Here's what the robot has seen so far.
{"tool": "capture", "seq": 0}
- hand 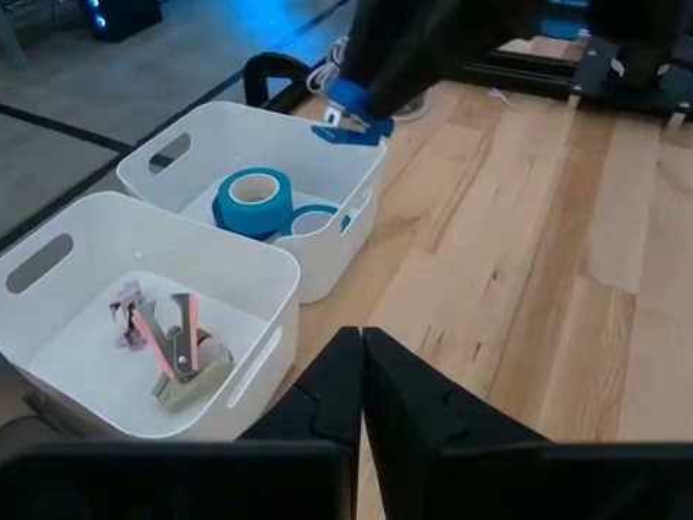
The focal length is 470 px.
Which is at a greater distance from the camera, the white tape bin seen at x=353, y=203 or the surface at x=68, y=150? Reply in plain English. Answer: My answer is the surface at x=68, y=150.
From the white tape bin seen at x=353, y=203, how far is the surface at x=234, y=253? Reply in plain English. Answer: 0.09 meters or so.
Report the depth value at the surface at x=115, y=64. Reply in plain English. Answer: I'd estimate 2.80 meters.
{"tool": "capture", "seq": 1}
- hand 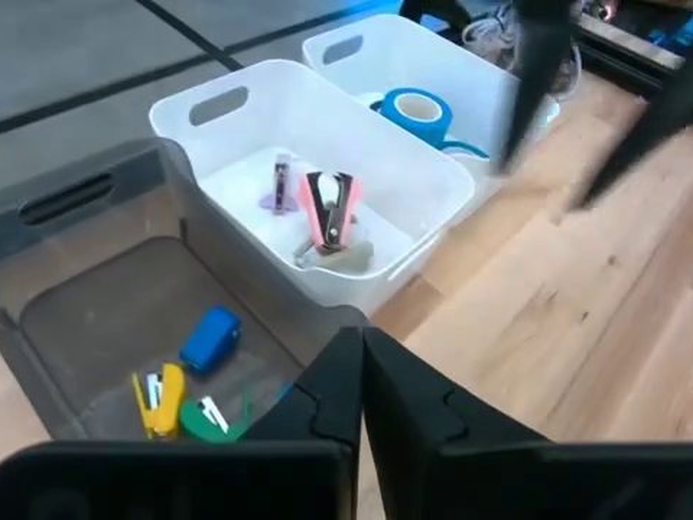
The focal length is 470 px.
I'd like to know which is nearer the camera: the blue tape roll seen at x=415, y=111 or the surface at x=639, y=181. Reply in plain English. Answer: Going with the blue tape roll seen at x=415, y=111.
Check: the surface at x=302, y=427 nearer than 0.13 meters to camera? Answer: Yes
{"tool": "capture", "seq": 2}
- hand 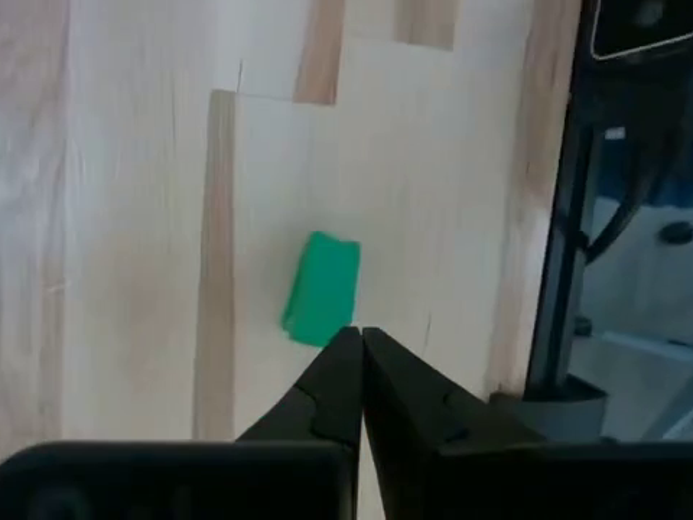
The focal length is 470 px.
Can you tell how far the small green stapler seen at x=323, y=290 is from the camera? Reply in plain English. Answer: Depth: 0.16 meters.
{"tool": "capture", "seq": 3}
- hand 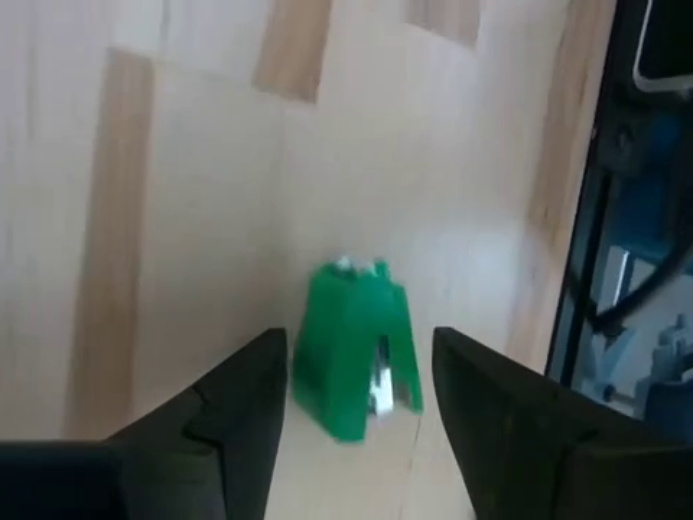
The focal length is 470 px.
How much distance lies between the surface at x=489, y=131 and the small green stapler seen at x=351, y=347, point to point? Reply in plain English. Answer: I'd say 0.07 meters.
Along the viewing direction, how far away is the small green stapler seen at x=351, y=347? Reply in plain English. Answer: 0.10 meters, roughly.
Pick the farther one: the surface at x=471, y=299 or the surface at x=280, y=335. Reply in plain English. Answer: My answer is the surface at x=471, y=299.
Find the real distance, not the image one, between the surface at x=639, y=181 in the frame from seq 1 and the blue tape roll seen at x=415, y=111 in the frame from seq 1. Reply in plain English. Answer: Best guess: 0.26 meters.
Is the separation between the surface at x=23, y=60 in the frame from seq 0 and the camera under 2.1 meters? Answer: No
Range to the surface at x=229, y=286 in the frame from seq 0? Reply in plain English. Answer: Close to 0.35 meters.
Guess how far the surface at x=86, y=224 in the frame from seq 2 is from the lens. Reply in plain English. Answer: I'd say 0.15 meters.
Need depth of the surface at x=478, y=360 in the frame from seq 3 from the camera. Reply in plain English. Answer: It's 0.09 meters away.
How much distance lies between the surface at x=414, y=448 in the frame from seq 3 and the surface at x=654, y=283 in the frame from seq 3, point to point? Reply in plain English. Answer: About 0.09 meters apart.
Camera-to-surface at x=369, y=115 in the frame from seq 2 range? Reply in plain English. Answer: Close to 0.17 meters.
